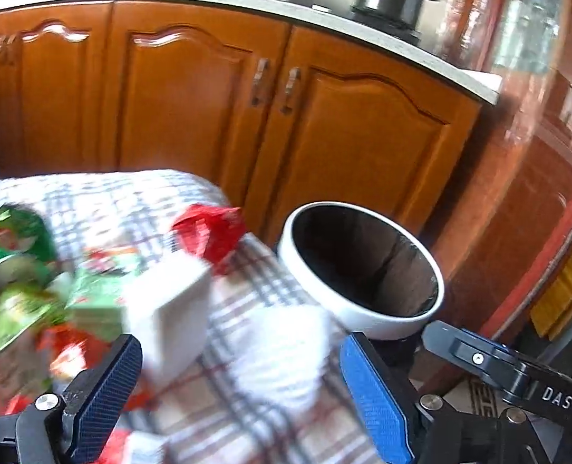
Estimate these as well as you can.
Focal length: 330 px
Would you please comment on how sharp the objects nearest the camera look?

Somewhat blurry

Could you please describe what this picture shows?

A gripper's black fingers reach over a checked cloth holding assorted wrappers and packages, with a white bin that has a dark interior and wooden cabinets behind.

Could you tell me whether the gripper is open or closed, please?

Open

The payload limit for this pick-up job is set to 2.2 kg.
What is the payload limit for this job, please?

2.2 kg

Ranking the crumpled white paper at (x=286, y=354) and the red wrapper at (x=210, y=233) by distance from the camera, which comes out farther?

The more distant is the red wrapper.

